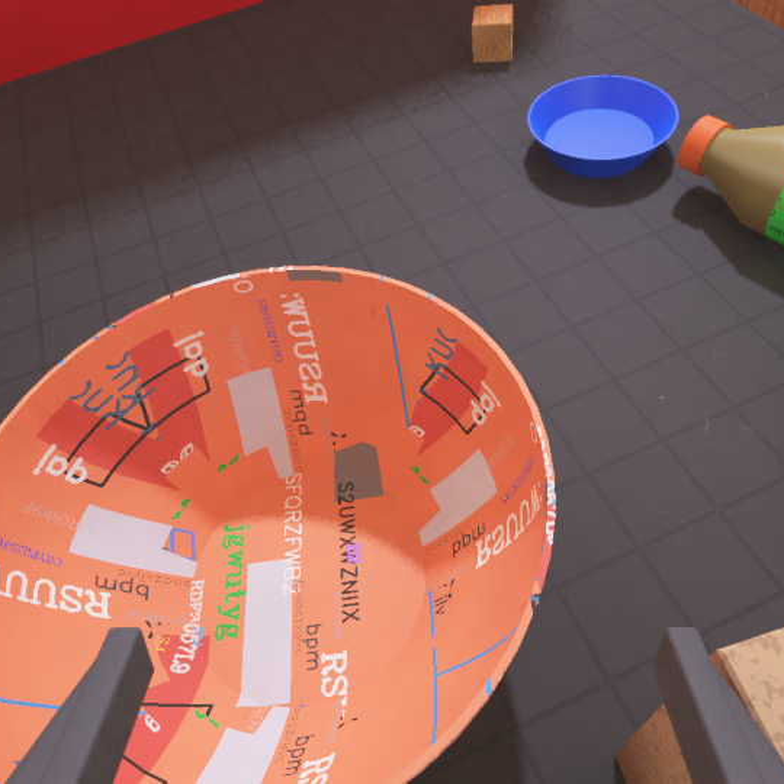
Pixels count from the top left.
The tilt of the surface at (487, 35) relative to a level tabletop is 90 degrees.
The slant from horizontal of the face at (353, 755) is 56 degrees.
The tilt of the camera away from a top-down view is 37 degrees.
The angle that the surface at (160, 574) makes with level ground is 47 degrees.
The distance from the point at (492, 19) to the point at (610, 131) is 14 cm.
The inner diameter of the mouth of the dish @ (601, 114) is 9 cm.
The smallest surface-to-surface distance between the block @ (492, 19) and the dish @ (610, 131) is 8 cm.
